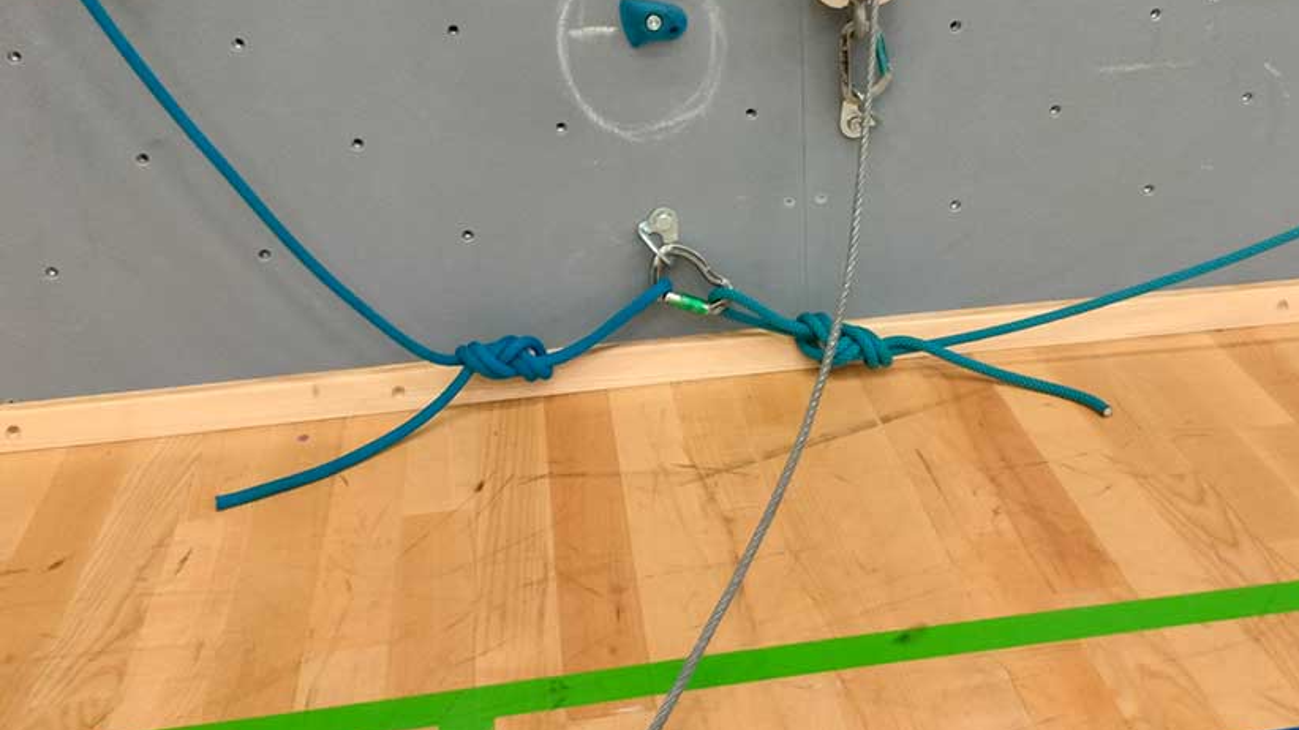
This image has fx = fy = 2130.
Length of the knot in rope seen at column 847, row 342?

9 centimeters.

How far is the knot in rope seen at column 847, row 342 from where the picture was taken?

194 centimeters.

